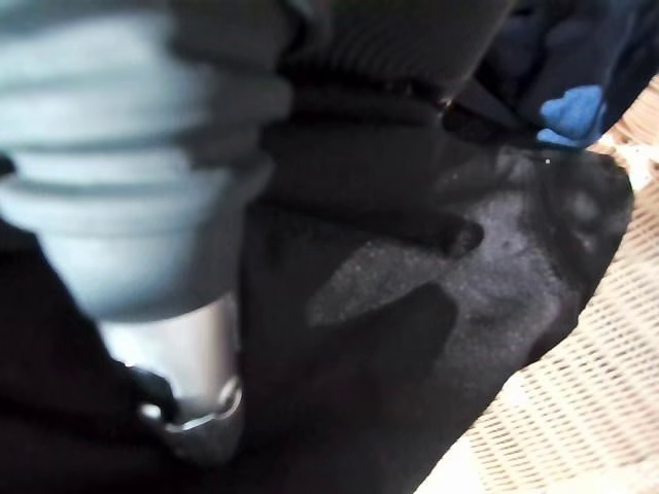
- range to the spot at (274, 76): 2.7 inches
- the spot at (247, 162) range from camera: 3.1 inches
- the spot at (258, 176) range from camera: 3.8 inches
- lens-to-spot at (142, 64) distance: 2.8 inches
- the spot at (210, 90)/the spot at (87, 217) closer to camera: the spot at (210, 90)
- the spot at (82, 102) z distance from camera: 2.9 inches
- 3D distance between the spot at (210, 90) and the spot at (87, 217): 2.1 inches
- spatial distance the spot at (142, 64) to the spot at (247, 162): 1.2 inches
